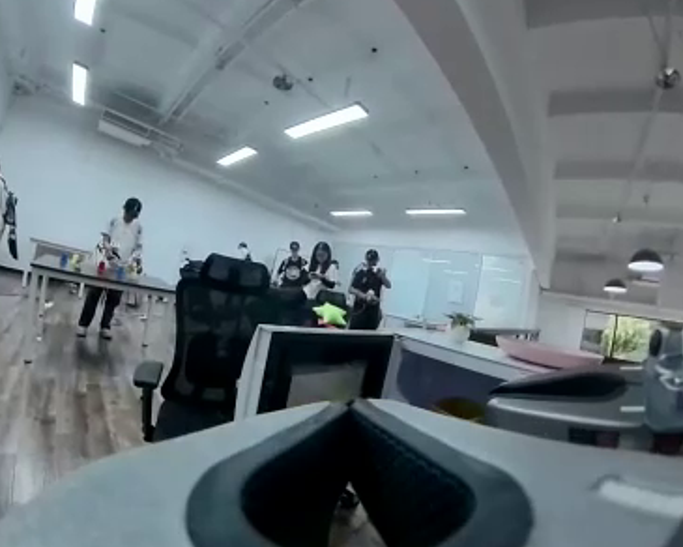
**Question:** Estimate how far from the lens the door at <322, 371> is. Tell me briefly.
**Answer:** Close to 0.50 meters.

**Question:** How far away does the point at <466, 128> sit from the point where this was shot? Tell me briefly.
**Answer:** Depth: 3.41 meters.

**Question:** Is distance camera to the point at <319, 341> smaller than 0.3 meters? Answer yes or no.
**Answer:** no

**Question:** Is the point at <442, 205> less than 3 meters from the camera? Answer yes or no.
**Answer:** no

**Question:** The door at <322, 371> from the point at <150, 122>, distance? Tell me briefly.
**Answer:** Around 5.31 meters.

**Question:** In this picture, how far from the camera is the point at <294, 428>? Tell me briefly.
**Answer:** It's about 0.09 meters away.

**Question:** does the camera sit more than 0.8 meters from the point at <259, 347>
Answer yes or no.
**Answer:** no

